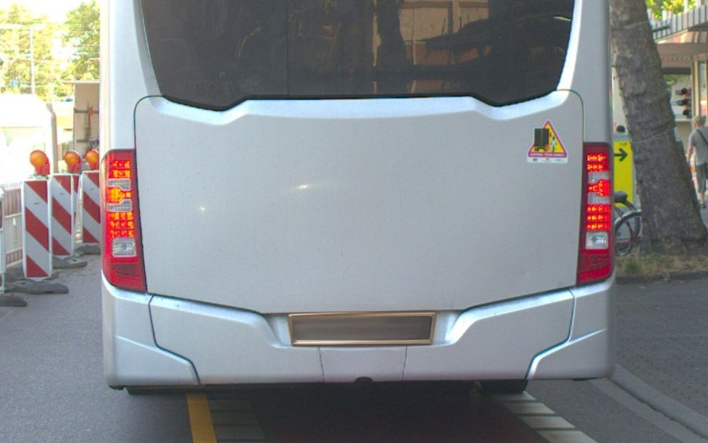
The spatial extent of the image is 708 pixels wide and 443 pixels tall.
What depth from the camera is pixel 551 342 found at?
38.5 ft

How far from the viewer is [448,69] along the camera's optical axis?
11.6 m

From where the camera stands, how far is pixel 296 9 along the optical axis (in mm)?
11557

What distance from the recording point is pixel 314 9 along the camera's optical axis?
11.6 metres

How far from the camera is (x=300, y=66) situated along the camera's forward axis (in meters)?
11.6

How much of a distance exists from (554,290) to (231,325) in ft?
4.99

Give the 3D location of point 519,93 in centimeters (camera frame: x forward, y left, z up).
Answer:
(1160, -77, 59)

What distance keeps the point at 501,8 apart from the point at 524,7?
0.11 meters

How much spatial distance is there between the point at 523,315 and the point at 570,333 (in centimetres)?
24

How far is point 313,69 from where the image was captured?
1156cm

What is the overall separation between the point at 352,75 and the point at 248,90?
1.62 feet

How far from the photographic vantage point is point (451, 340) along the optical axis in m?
11.7

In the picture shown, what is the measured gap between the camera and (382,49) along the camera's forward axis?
11573 mm

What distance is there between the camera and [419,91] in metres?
11.6

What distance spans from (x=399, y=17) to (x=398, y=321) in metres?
1.41

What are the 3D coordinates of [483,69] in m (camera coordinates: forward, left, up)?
(11.59, -0.60, 0.71)

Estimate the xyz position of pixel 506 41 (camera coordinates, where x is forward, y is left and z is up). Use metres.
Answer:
(11.59, -0.71, 0.83)
